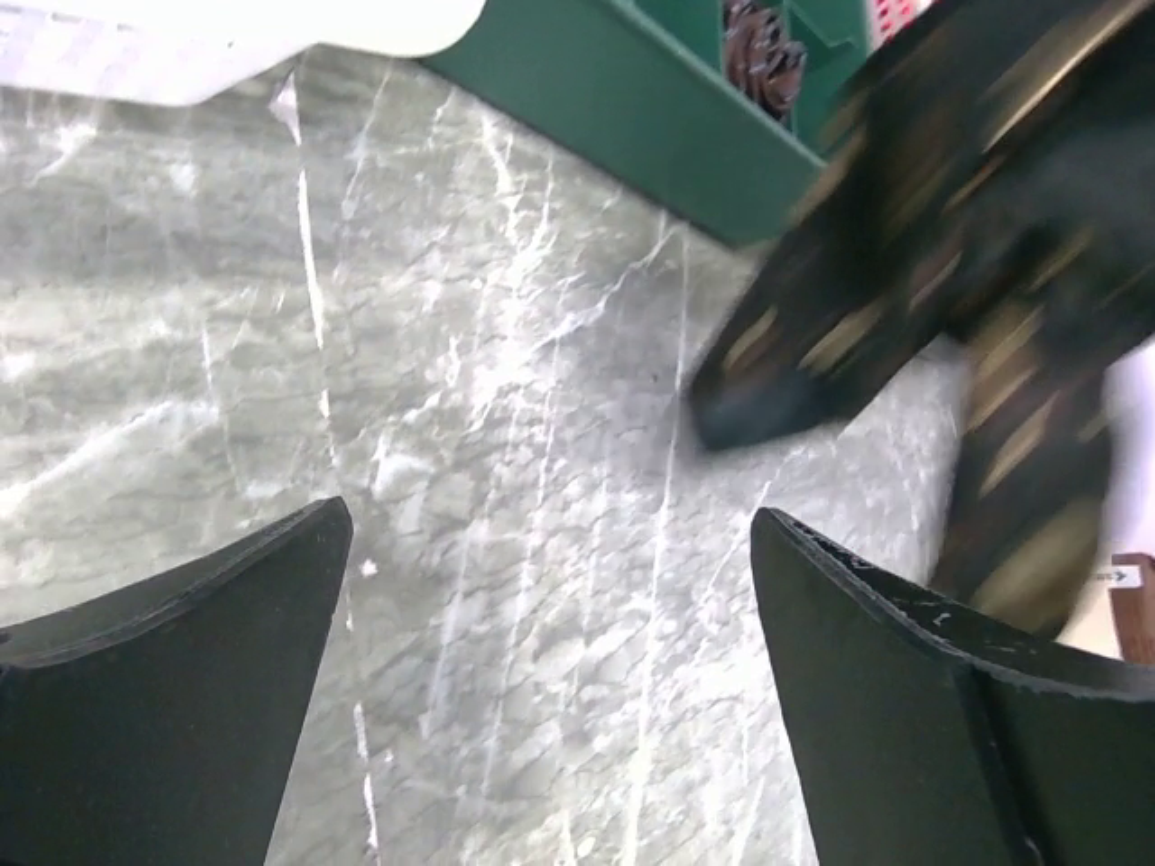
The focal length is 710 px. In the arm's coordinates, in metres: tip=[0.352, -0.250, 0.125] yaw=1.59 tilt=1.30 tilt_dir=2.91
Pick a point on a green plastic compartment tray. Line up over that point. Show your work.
Green plastic compartment tray: at (619, 80)
Spot straight below the gripper: (326, 568)
Error right in the picture ≈ 0.065 m
Error up in the picture ≈ 0.195 m
Picture right, in the arm's axes = (cos(yaw), sin(yaw)) = (cos(1.59), sin(1.59)) = (-0.019, 1.000)
Picture up, in the arm's axes = (-sin(yaw), cos(yaw)) = (-1.000, -0.019)
Move = error right × picture right + error up × picture up = 0.065 × (-0.019, 1.000) + 0.195 × (-1.000, -0.019) = (-0.196, 0.061) m
New position = tip + move = (0.352, -0.250) + (-0.196, 0.061) = (0.156, -0.189) m
Length of the move = √((-0.196)² + 0.061²) = 0.205 m
Lined up to begin with (within 0.02 m)? 0.205 ≥ 0.02, so no
